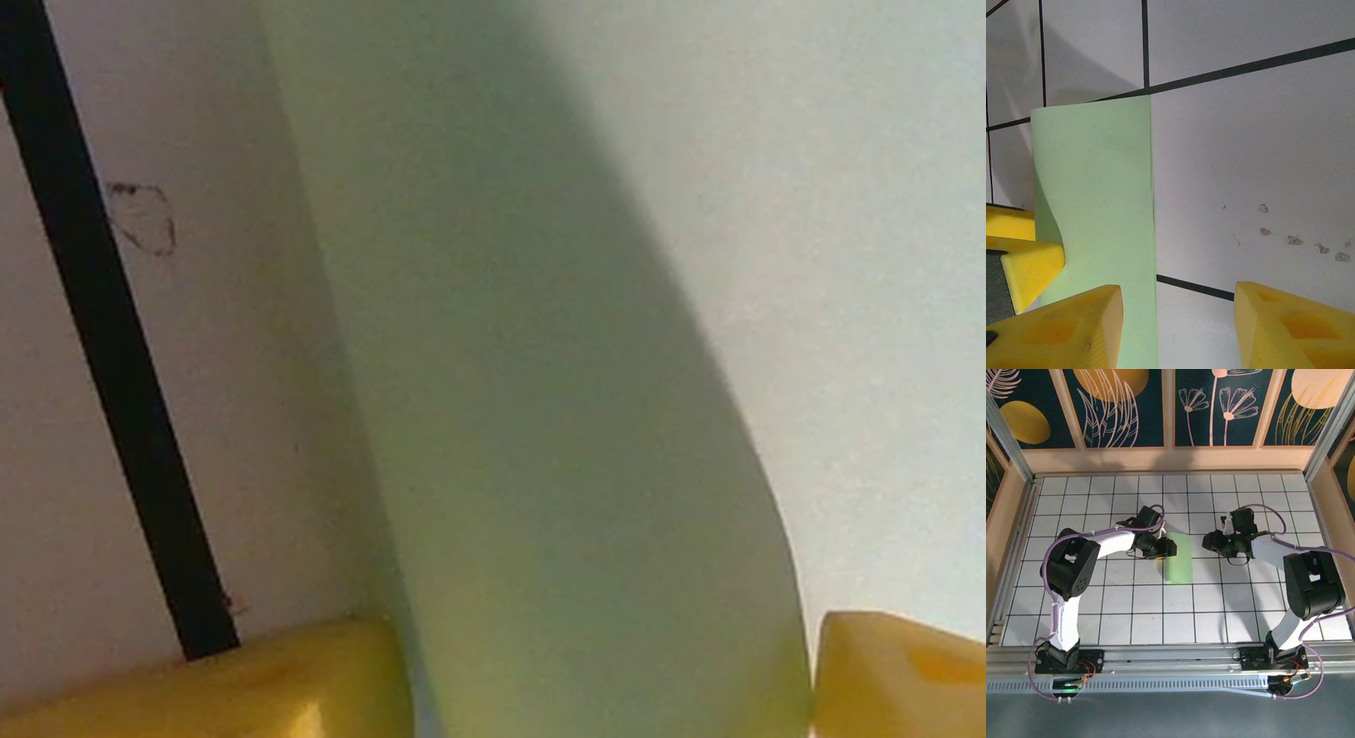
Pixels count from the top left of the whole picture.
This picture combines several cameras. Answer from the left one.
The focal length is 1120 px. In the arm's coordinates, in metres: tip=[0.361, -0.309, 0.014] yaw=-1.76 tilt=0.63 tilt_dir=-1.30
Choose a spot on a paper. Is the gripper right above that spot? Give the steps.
Paper: at (753, 139)
Spot straight below the gripper: (594, 662)
Gap right in the image: about 0.018 m
Gap up in the image: about 0.042 m
Image right, in the arm's axes = (cos(yaw), sin(yaw)) = (cos(-1.76), sin(-1.76)) = (-0.188, -0.982)
Image up, in the arm's axes = (-sin(yaw), cos(yaw)) = (0.982, -0.188)
Move = gap right * image right + gap up * image up = 0.018 * (-0.188, -0.982) + 0.042 * (0.982, -0.188) = (0.038, -0.026) m
New position = tip + move = (0.361, -0.309) + (0.038, -0.026) = (0.399, -0.335) m
Distance to move = sqrt(0.038^2 + (-0.026)^2) = 0.046 m
Lined up (within 0.02 m)? 0.046 >= 0.02, so no
